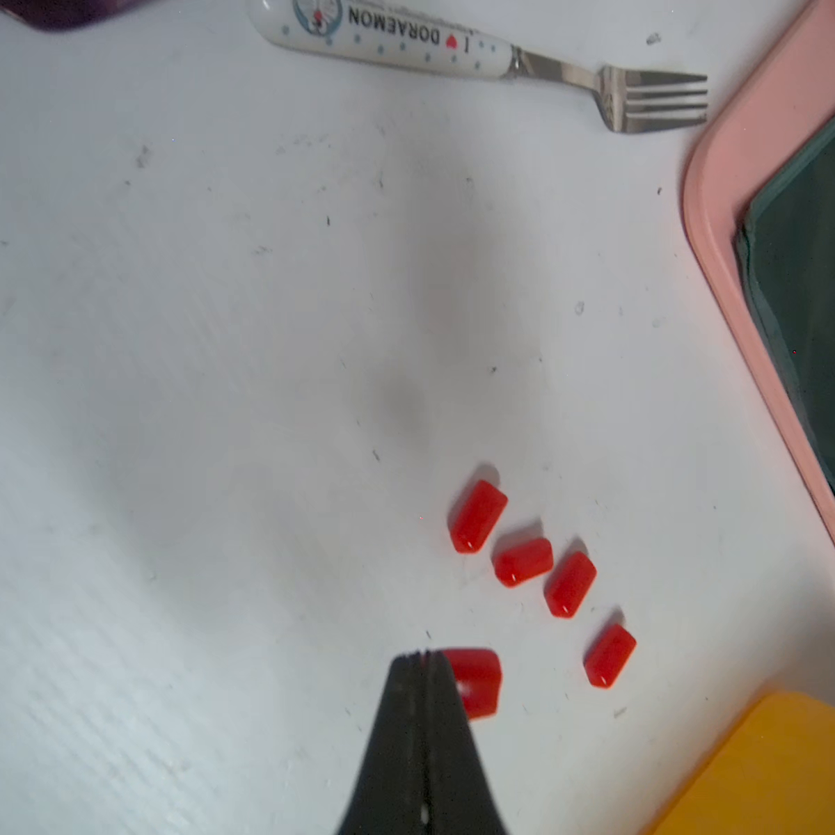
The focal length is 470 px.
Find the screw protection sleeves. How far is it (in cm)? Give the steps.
Pixel: (570, 585)
Opposite edges: (552, 613), (586, 554)
Size in the image = √((586 − 552)² + (613 − 554)²) = 68 px
Actual size ≈ 2.6 cm
Depth = focal length × actual size ÷ size in the image = 470 × 2.6 ÷ 68 = 18.0 cm
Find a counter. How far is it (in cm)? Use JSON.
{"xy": [123, 362], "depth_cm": 12.0}
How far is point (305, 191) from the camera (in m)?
0.137
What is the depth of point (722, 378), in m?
0.226
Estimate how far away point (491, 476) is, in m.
0.172
